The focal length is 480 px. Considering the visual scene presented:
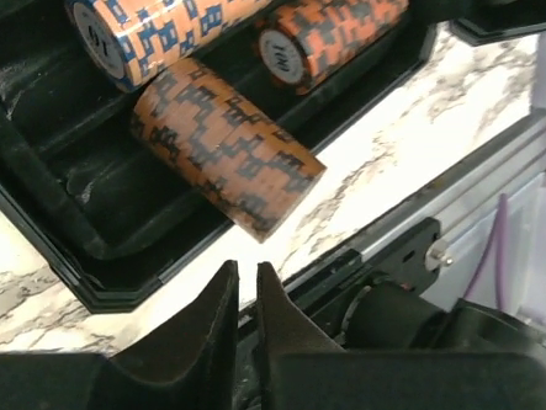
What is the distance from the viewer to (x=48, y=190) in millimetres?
160

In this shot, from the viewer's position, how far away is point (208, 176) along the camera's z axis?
17.8 cm

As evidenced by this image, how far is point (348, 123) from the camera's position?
23.1cm

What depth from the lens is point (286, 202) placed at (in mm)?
173

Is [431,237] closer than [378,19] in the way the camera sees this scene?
No

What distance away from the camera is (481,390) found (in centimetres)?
3.2

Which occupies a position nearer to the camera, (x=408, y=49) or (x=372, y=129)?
(x=408, y=49)

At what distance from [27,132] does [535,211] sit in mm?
544

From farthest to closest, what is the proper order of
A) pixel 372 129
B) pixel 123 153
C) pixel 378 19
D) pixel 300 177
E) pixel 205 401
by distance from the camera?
pixel 372 129 > pixel 378 19 > pixel 123 153 > pixel 300 177 > pixel 205 401

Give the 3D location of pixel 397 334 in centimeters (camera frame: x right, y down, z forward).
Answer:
(8.4, 8.8, 32.7)

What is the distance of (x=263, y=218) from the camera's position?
0.577 feet

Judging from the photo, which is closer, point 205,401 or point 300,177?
point 205,401

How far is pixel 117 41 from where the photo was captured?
153mm

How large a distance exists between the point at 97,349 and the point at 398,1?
226 millimetres

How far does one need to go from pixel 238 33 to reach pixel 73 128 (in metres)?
0.09

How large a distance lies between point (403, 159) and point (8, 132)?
0.28 metres

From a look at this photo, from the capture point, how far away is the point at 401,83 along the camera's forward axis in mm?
246

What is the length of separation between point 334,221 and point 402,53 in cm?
12.3

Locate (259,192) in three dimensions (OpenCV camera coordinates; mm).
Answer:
(-5, -4, 173)

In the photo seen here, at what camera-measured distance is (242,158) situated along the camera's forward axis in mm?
174

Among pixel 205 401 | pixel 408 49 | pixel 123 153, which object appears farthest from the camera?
pixel 408 49

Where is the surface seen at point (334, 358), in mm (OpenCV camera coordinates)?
(4, 11, 33)
